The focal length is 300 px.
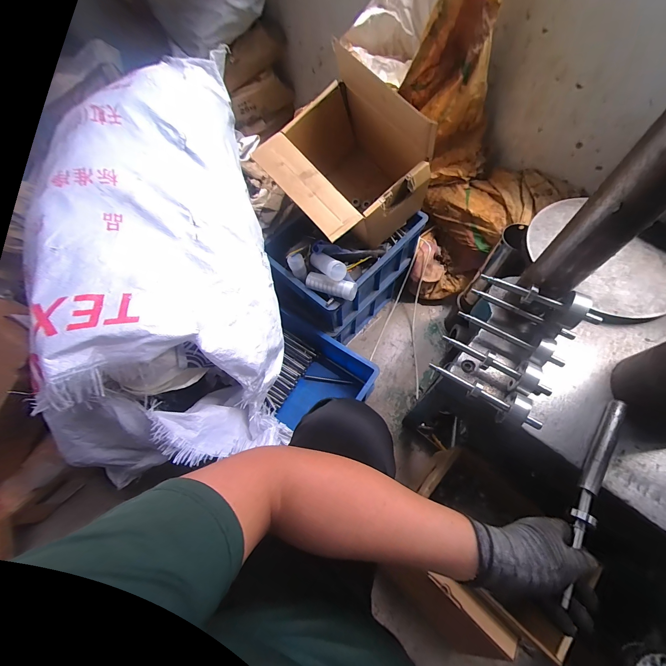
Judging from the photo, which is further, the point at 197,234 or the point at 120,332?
the point at 197,234

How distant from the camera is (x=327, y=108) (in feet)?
2.451

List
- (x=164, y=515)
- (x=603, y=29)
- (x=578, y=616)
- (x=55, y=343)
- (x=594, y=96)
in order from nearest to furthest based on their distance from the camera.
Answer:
(x=164, y=515) < (x=578, y=616) < (x=55, y=343) < (x=603, y=29) < (x=594, y=96)

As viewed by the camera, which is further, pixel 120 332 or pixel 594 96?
pixel 594 96

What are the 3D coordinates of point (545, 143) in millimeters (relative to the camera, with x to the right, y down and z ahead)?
(595, -532, 840)

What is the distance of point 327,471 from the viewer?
0.321 m

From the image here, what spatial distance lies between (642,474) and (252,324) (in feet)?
2.116

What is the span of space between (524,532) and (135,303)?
0.585 m

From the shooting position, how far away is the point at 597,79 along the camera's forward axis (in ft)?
2.296

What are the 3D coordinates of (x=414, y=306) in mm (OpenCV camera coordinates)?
(279, -91, 1028)

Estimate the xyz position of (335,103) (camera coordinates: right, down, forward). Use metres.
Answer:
(0.007, -0.578, 0.754)

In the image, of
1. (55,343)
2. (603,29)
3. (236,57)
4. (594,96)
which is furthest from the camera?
(236,57)

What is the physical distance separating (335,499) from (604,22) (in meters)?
1.065

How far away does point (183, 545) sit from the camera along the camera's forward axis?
218 millimetres

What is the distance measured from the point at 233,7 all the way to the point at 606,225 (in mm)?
1230

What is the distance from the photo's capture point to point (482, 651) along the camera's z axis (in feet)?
2.132

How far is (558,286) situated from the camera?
1.395 feet

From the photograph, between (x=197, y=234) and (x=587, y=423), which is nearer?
(x=587, y=423)

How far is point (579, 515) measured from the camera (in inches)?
14.67

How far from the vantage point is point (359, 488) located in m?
0.320

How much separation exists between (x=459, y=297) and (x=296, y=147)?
60.0 centimetres

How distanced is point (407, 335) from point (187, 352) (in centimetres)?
69.8

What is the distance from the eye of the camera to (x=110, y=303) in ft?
1.487
